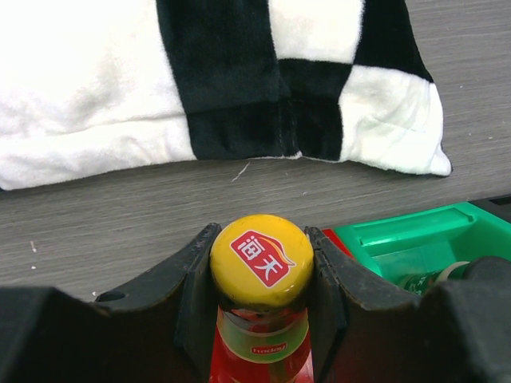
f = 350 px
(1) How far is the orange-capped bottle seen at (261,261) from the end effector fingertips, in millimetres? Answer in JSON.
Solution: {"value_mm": 45}
